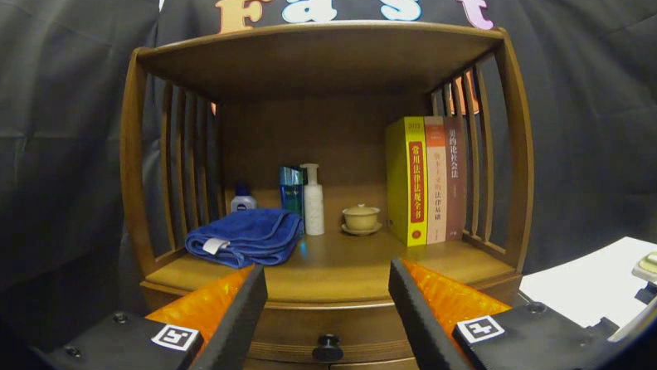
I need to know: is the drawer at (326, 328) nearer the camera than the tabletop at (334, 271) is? Yep.
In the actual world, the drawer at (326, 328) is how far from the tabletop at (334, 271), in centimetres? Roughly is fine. About 11 cm.
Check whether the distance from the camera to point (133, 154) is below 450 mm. Yep.
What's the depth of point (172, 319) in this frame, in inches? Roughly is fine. About 3 in.
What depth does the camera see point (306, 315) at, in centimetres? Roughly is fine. About 30 cm.
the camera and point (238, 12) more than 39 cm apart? Yep.
